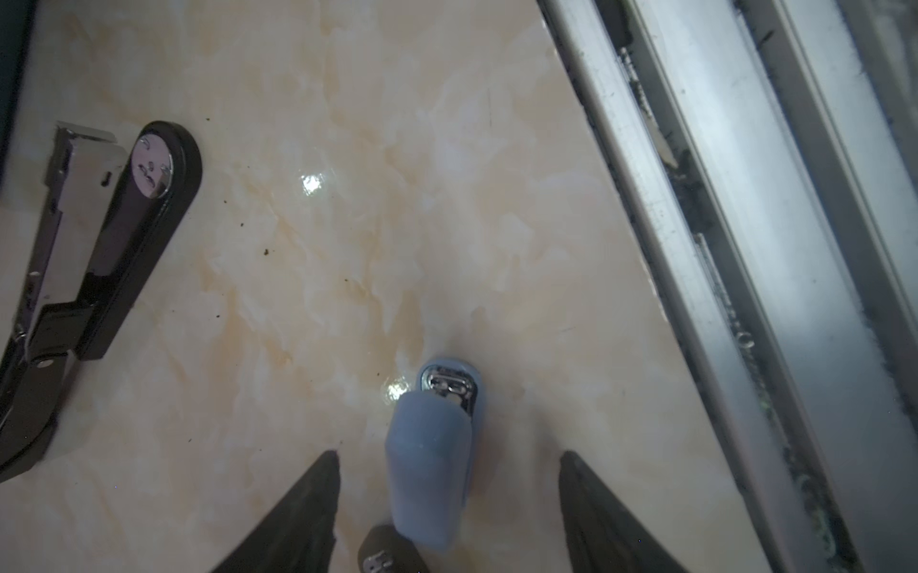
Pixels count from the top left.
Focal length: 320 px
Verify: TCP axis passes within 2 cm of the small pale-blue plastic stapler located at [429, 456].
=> yep
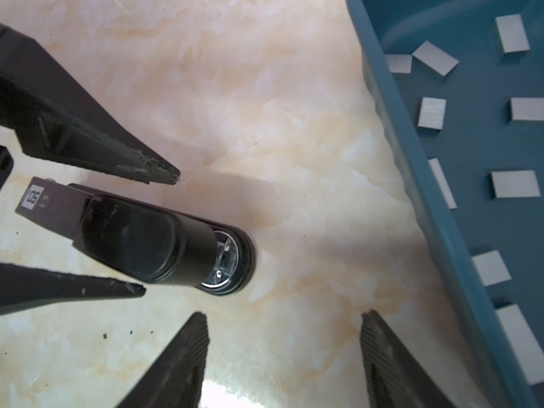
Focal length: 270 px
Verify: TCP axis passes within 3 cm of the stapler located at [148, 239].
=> nope
